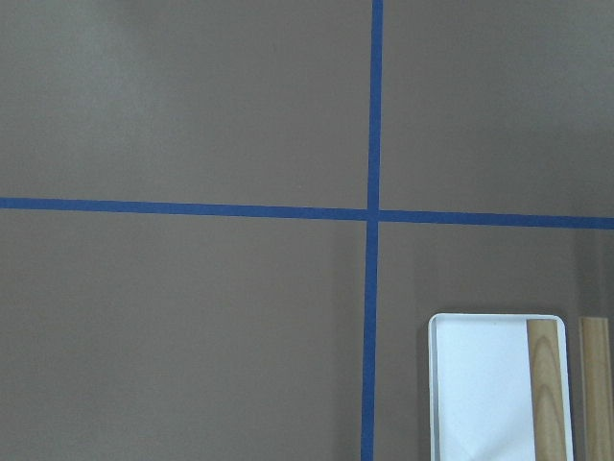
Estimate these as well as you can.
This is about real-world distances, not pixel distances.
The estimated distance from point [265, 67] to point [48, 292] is 28 centimetres.
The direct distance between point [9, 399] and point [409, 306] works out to 35 centimetres.
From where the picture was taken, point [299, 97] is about 41 centimetres away.
